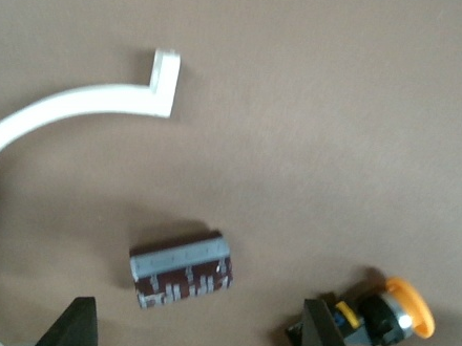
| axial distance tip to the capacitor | 23 millimeters |
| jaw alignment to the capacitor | Left: 9 millimeters; up: 17 millimeters |
